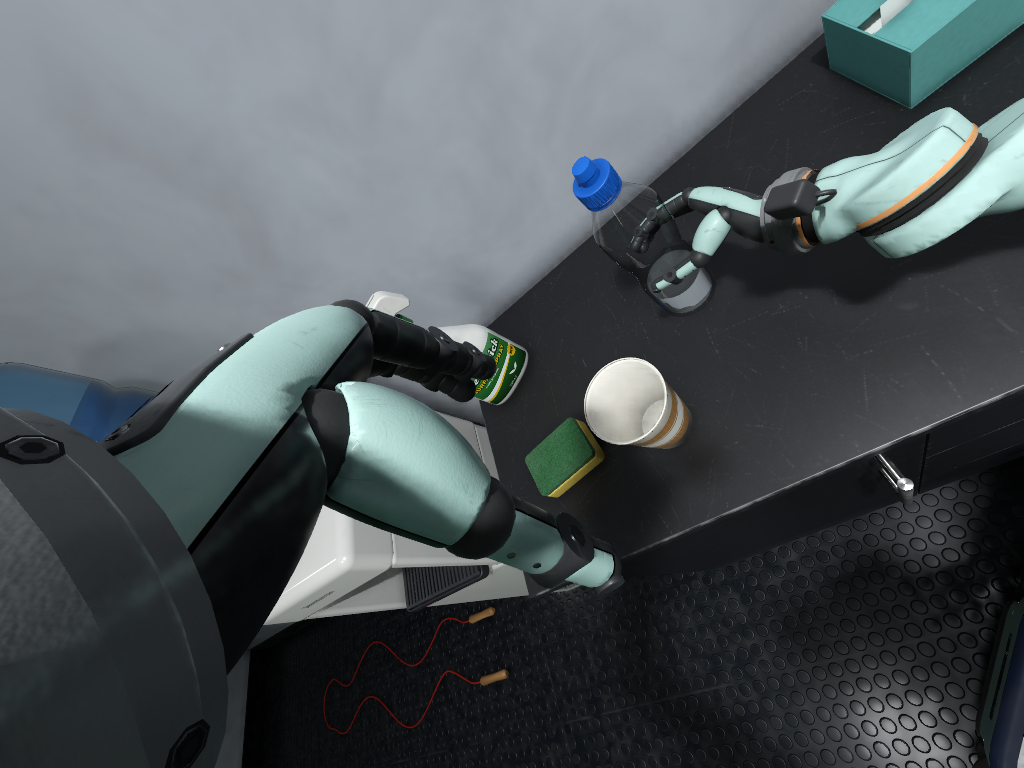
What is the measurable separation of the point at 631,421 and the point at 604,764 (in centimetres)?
124.5

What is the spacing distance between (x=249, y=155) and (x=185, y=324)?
29.7 centimetres

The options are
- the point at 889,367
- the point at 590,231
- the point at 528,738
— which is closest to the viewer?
the point at 889,367

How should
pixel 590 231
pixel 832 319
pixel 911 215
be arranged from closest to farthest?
1. pixel 911 215
2. pixel 832 319
3. pixel 590 231

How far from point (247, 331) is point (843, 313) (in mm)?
786

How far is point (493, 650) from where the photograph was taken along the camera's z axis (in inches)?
60.84

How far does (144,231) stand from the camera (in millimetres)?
512

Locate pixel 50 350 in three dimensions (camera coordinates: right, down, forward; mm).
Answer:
(-661, -48, 608)

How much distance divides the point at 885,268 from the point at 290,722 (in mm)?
3060

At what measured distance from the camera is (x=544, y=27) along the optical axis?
45.1cm

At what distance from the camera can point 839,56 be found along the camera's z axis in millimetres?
466

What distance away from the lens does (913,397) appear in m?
0.368

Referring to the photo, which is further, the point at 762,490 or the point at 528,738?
the point at 528,738

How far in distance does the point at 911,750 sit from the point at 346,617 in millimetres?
2174

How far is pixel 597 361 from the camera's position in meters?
0.597

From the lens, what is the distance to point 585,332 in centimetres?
62.6

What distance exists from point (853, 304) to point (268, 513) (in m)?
0.522

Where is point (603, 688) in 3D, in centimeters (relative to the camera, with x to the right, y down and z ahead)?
(27.1, 90.0, 125.5)

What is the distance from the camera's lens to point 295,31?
0.403m

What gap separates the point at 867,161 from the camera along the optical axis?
0.290 m

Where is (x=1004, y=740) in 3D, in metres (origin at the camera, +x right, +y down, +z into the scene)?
(0.730, 0.528, 0.629)

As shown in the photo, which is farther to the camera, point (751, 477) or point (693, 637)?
point (693, 637)

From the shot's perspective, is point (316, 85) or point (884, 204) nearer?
point (884, 204)
